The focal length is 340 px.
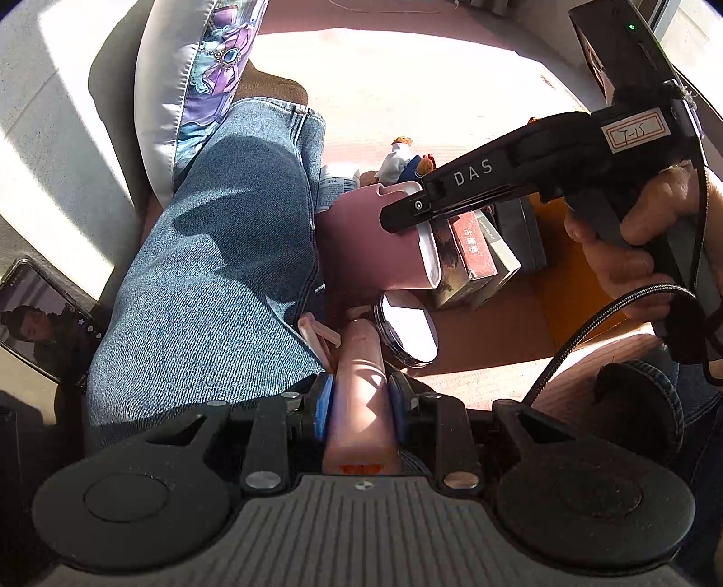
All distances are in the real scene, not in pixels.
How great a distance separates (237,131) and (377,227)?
173mm

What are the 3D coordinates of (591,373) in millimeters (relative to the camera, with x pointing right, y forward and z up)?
(238, 288, -75)

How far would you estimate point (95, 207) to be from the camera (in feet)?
0.749

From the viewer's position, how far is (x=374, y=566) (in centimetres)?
4.0

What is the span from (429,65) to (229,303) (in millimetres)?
599

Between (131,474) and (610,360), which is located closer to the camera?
(131,474)

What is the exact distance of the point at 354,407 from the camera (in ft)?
0.376

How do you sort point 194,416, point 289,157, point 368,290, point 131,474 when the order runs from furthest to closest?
1. point 289,157
2. point 368,290
3. point 194,416
4. point 131,474

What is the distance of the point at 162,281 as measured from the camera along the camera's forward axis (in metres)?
0.143

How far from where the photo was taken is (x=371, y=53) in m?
0.510

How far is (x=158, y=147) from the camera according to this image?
10.12 inches

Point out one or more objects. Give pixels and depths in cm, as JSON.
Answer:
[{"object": "pink bottle", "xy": [359, 383], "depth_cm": 12.9}]

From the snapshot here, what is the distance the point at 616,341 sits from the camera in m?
0.307

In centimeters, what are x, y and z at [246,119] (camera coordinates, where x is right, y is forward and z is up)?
(-11.7, 28.6, 18.1)

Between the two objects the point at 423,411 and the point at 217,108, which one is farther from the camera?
the point at 217,108

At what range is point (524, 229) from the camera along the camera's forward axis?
0.260 m

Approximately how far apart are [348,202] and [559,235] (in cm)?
19.4

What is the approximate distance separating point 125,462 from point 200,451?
19 millimetres
